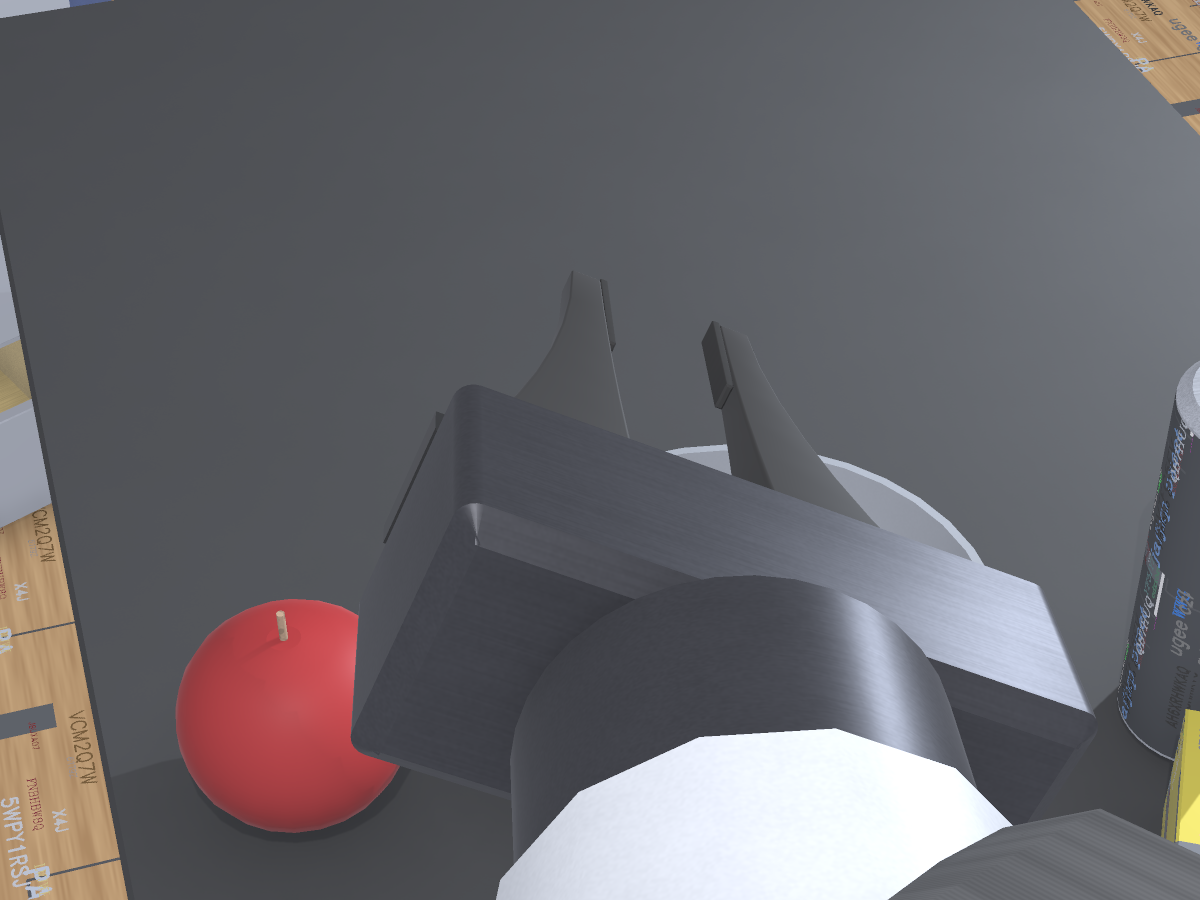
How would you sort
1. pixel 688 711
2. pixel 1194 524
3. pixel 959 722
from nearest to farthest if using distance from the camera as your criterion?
pixel 688 711 < pixel 959 722 < pixel 1194 524

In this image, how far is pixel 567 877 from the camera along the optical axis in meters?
0.256

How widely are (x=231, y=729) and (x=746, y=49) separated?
1.666ft

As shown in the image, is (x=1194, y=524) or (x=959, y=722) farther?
(x=1194, y=524)

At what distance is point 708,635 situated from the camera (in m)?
0.288

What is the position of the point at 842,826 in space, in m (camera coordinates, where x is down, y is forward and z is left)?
(0.041, 0.248, -0.026)

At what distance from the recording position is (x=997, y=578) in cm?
34.7

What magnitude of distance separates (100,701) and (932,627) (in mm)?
483

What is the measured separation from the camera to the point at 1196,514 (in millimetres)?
665

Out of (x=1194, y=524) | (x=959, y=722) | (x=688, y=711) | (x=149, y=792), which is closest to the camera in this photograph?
(x=688, y=711)

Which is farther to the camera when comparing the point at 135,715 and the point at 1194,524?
the point at 135,715

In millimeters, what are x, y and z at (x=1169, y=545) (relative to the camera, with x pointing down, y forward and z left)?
(28, 681, -169)

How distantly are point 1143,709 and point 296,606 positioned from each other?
26.7 cm

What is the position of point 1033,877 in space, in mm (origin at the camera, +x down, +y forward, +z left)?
(42, 224, -42)

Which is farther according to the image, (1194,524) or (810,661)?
(1194,524)

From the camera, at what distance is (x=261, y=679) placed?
26.51 inches

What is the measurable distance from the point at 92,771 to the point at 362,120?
0.776 meters

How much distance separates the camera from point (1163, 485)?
2.226 feet

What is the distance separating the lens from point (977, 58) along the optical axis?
1057 mm

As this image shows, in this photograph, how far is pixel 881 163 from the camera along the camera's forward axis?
3.255 ft

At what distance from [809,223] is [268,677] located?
0.376 m

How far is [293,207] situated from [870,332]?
25.2 cm

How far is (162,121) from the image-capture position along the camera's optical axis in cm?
102.4
